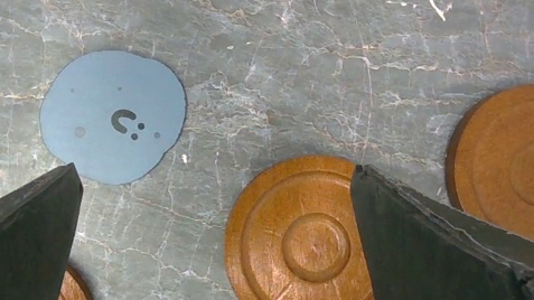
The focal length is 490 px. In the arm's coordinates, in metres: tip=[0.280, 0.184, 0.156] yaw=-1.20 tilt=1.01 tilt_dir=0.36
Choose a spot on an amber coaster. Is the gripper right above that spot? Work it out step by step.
Amber coaster: at (315, 247)
Where the gripper would land: (215, 178)
Error right in the image ≈ 0.059 m
Error up in the image ≈ -0.041 m
Image right, in the arm's axes = (cos(yaw), sin(yaw)) = (cos(-1.20), sin(-1.20)) = (0.362, -0.932)
Image up, in the arm's axes = (-sin(yaw), cos(yaw)) = (0.932, 0.362)
Move = error right · image right + error up · image up = 0.059 · (0.362, -0.932) + (-0.041) · (0.932, 0.362) = (-0.017, -0.070) m
New position = tip + move = (0.280, 0.184) + (-0.017, -0.070) = (0.263, 0.114) m
Distance to move = √((-0.017)² + (-0.070)²) = 0.072 m
Lined up (within 0.02 m)? 0.072 ≥ 0.02, so no
